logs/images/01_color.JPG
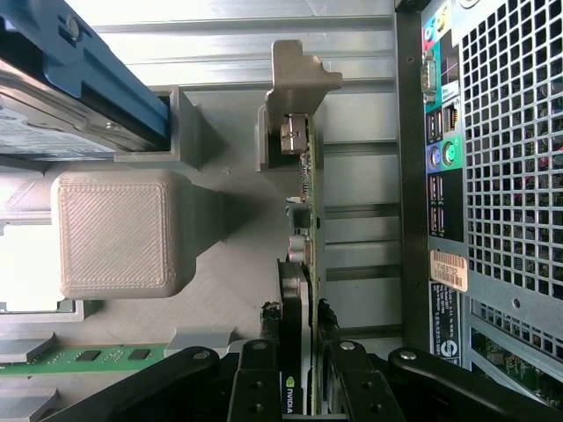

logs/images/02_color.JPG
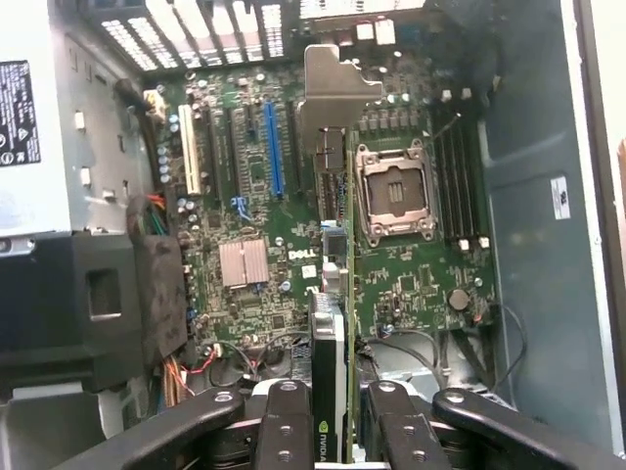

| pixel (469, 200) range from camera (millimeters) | 386 |
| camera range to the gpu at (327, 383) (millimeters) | 125 |
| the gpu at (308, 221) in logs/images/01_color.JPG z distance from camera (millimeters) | 144 |
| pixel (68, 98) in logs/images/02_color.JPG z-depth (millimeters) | 251 |
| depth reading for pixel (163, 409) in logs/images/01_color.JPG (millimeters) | 83 |
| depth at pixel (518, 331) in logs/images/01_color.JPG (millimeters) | 152 |
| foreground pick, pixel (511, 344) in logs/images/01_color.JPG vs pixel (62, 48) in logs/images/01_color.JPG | pixel (62, 48) in logs/images/01_color.JPG |
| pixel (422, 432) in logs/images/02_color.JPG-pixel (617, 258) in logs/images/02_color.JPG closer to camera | pixel (422, 432) in logs/images/02_color.JPG |
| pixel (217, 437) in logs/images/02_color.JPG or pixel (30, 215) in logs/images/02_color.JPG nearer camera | pixel (217, 437) in logs/images/02_color.JPG |
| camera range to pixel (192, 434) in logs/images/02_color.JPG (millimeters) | 86 |
